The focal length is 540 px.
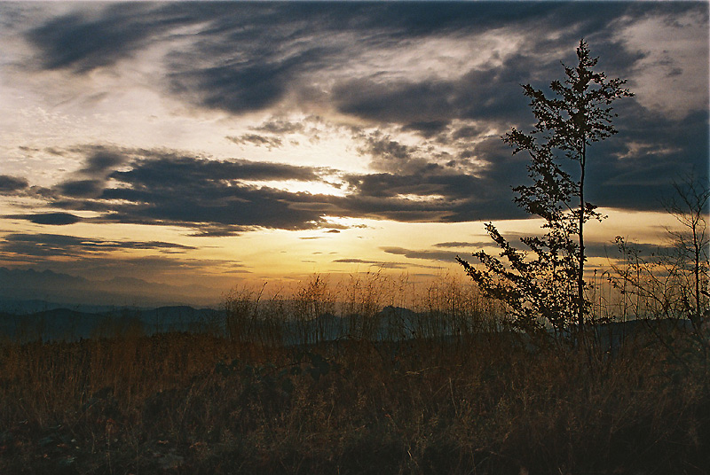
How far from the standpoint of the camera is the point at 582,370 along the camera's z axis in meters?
6.37

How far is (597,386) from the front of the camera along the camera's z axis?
19.0ft

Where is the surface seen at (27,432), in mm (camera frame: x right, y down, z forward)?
(-3301, 1961, 5426)

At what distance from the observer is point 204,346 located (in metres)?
9.39

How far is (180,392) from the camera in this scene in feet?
21.2

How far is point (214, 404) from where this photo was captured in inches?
238

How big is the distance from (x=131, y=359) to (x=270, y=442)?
454cm

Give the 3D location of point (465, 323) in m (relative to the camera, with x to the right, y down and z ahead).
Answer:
(1.81, 1.40, 8.81)

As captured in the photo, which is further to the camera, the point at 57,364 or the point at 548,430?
the point at 57,364

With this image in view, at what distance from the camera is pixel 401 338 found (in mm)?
8578

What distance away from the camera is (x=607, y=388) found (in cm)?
571

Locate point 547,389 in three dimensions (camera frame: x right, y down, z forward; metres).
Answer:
(2.05, 1.62, 5.75)

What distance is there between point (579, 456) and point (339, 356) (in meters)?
3.87

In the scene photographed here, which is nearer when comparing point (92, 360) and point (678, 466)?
point (678, 466)

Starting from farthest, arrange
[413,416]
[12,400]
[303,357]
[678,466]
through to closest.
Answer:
[303,357] → [12,400] → [413,416] → [678,466]

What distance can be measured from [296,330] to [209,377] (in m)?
2.30

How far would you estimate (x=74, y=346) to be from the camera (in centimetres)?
948

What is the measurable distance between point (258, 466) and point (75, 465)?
1.50 meters

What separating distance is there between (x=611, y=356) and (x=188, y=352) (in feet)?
21.8

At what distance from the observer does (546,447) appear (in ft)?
14.9

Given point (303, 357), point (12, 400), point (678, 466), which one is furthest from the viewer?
point (303, 357)

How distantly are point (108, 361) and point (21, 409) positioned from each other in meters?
2.34

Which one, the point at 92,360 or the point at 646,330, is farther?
the point at 92,360
